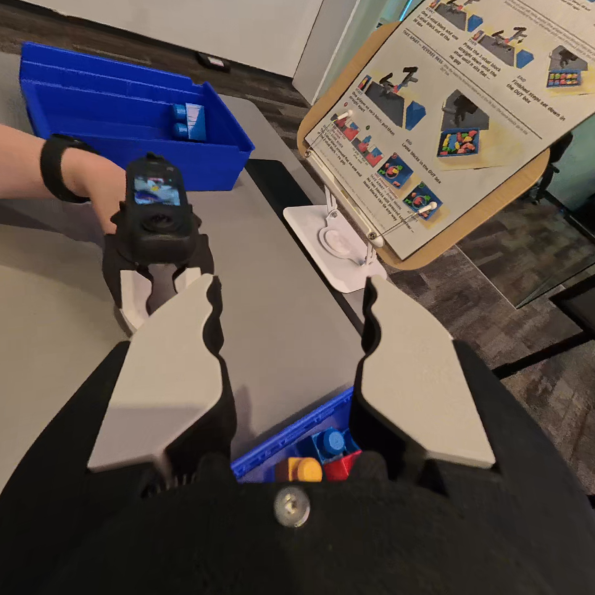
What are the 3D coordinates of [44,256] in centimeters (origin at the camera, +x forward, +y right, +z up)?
(37.4, -30.8, 5.1)

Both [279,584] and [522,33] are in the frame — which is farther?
[522,33]

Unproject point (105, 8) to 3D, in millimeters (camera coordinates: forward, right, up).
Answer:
(2135, -1355, 2046)

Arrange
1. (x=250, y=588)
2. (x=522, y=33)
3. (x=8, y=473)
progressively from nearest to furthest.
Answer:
(x=250, y=588), (x=8, y=473), (x=522, y=33)

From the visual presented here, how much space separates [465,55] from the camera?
15.91 inches

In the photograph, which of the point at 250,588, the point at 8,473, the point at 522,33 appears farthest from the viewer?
the point at 522,33

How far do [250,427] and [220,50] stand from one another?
3.422 meters

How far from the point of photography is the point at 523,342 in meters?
2.205

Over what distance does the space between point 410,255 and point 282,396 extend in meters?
0.265

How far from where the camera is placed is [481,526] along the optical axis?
1.92 inches

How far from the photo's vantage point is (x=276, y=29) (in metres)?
2.824

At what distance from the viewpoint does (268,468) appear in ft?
1.133

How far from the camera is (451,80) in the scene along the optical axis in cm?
41.1

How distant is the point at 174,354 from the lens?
8.6cm

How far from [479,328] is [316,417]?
213.5 centimetres

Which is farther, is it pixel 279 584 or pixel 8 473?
pixel 8 473

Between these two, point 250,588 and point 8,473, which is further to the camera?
point 8,473

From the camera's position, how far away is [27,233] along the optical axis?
1.248ft

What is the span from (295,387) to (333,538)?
0.382m

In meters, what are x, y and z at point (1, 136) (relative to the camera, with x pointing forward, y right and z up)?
(0.298, -0.290, 0.159)

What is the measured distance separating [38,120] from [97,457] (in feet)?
1.831

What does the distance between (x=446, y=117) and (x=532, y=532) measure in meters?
0.489

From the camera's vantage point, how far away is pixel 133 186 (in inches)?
9.31
